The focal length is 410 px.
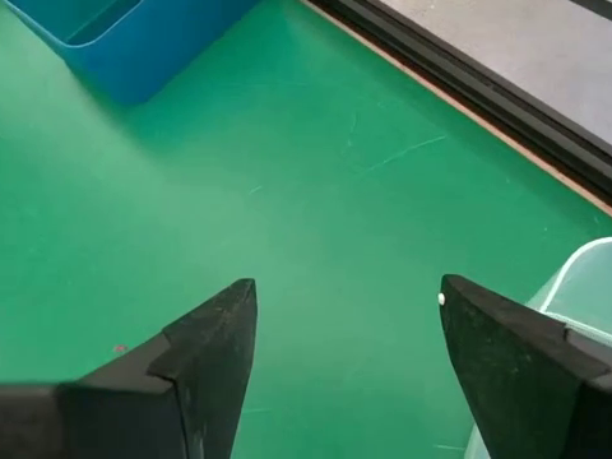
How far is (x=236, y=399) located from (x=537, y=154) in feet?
0.798

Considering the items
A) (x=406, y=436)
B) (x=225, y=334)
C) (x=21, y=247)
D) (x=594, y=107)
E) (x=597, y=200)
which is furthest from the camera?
(x=594, y=107)

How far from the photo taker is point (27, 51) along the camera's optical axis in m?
0.351

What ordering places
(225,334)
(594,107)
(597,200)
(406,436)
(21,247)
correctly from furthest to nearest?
(594,107)
(21,247)
(597,200)
(406,436)
(225,334)

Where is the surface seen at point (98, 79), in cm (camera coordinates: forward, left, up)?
(27.9, 14.2, 10.2)

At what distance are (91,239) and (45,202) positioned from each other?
0.169 feet

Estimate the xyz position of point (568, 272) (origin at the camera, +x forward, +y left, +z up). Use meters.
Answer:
(0.153, -0.097, -0.016)

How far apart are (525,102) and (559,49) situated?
1.275m

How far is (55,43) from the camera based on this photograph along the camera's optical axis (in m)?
0.265

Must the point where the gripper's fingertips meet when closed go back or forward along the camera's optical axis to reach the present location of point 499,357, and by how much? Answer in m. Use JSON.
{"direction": "back", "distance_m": 0.032}

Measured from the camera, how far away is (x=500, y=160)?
10.08 inches

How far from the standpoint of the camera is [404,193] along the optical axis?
25.4cm

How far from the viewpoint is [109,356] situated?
235mm

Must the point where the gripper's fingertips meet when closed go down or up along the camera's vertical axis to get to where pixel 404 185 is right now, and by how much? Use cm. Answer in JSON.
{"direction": "up", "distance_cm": 4.5}

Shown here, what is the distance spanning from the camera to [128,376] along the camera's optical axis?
0.059 metres

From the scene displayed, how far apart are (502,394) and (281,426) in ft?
0.517

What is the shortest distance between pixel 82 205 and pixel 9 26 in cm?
22.3

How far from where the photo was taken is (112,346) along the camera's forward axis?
0.237 metres

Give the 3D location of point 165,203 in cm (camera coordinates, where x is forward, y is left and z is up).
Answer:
(27.2, 9.3, 1.7)

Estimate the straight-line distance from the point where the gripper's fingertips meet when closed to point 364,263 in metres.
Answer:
0.132

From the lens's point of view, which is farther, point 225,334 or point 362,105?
point 362,105

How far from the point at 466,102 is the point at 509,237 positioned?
96mm

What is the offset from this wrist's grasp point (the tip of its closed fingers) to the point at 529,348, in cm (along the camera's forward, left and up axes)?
(-4.1, -2.8, -0.2)

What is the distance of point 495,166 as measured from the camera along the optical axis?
0.835 ft

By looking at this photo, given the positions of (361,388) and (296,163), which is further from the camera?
(296,163)

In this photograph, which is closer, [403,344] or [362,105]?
[403,344]

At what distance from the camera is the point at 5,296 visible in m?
0.258
